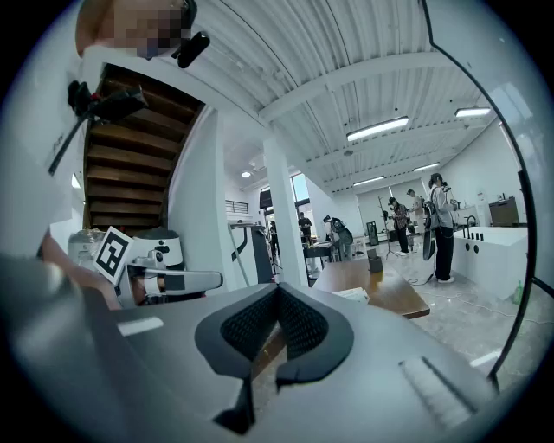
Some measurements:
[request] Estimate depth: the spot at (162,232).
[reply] About 114 centimeters.
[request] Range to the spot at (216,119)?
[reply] About 118 centimeters.
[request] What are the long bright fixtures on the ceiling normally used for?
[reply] Lighting the room
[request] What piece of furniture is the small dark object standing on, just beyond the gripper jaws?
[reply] Table
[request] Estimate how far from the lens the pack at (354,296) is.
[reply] About 50 centimeters.
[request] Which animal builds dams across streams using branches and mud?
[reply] Beavers build dams across streams using branches and mud.
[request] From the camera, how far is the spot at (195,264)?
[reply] About 127 centimeters.
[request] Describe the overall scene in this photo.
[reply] A wide fisheye view looks past a gripper with dark, textured jaws into a bright, white-walled room with a ribbed ceiling. Several people are standing in the background among tables and equipment. On the left there is a dark wooden slatted structure and a square black-and-white marker.
